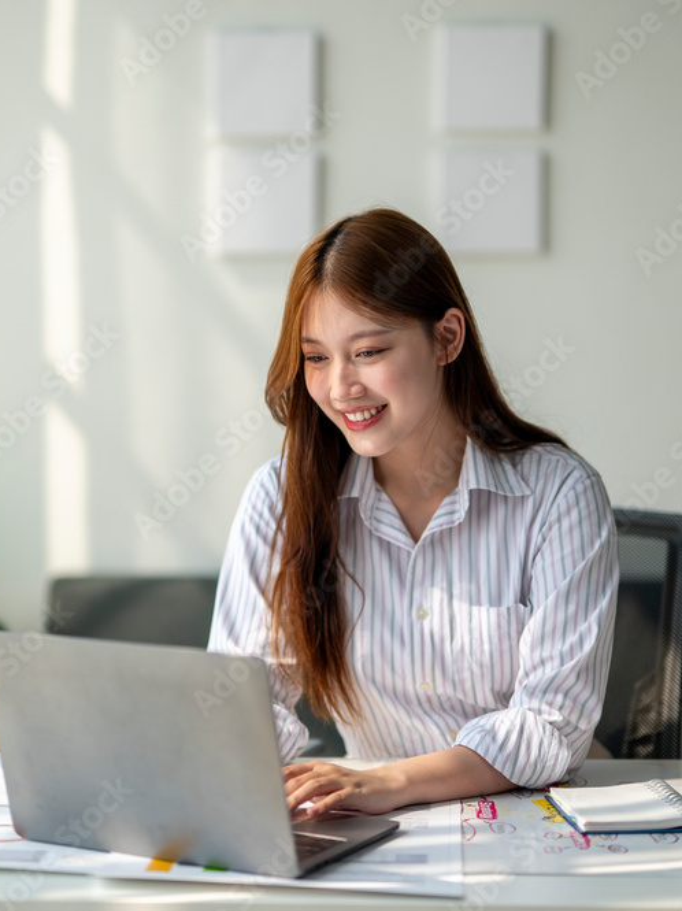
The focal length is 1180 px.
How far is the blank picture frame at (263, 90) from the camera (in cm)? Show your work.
Edges: (206, 86), (319, 86)
Actual span ≈ 25.4 cm
Span in the image = 319 − 206 = 113 px
Depth = focal length × actual span ÷ span in the image = 1180 × 25.4 ÷ 113 = 265.2 cm
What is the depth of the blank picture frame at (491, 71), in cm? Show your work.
Edges: (433, 79), (547, 79)
Actual span ≈ 25.5 cm
Span in the image = 547 − 433 = 114 px
Depth = focal length × actual span ÷ span in the image = 1180 × 25.5 ÷ 114 = 263.9 cm
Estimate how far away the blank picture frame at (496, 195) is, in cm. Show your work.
Edges: (433, 201), (546, 201)
Actual span ≈ 25.5 cm
Span in the image = 546 − 433 = 113 px
Depth = focal length × actual span ÷ span in the image = 1180 × 25.5 ÷ 113 = 266.3 cm
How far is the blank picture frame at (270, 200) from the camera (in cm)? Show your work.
Edges: (205, 200), (320, 200)
Actual span ≈ 26.0 cm
Span in the image = 320 − 205 = 115 px
Depth = focal length × actual span ÷ span in the image = 1180 × 26.0 ÷ 115 = 266.8 cm
